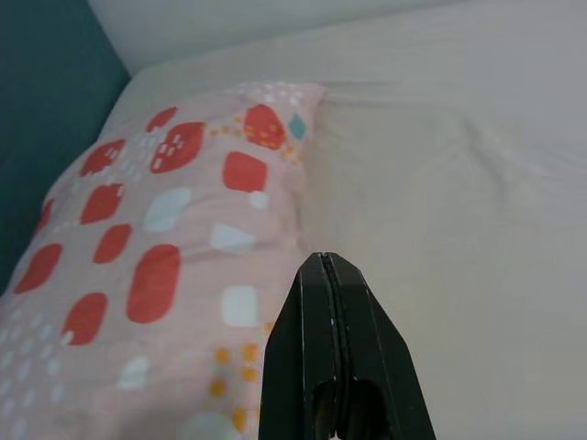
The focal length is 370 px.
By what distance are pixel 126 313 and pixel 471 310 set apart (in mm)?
352

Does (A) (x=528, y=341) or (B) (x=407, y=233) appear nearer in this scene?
(A) (x=528, y=341)

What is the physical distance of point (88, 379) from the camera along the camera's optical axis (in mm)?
301

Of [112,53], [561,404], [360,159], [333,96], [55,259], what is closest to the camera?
[561,404]

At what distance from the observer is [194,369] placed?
30.3 cm

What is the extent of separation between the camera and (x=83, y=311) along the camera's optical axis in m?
0.34

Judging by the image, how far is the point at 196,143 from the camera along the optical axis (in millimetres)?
460

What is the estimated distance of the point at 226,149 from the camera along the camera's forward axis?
1.466 ft

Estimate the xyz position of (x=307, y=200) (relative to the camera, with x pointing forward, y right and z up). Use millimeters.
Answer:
(541, 22, 24)

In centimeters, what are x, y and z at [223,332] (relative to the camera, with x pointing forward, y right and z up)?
(32.5, -6.0, -10.1)

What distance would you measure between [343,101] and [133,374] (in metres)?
0.56

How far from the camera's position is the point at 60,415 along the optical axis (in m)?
0.29

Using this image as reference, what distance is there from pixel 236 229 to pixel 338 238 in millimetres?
165

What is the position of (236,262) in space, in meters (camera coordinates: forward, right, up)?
(0.361, -0.054, -0.044)

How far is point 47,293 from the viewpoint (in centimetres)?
37.5

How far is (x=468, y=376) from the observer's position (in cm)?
36.8

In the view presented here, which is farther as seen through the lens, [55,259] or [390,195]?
[390,195]

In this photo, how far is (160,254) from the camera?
1.176ft

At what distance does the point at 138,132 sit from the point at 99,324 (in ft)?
0.94

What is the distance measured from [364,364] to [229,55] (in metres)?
0.92

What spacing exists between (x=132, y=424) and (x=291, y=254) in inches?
7.98

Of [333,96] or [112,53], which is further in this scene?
[112,53]

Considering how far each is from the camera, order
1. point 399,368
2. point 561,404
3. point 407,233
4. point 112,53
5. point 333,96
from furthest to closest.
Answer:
point 112,53 → point 333,96 → point 407,233 → point 561,404 → point 399,368
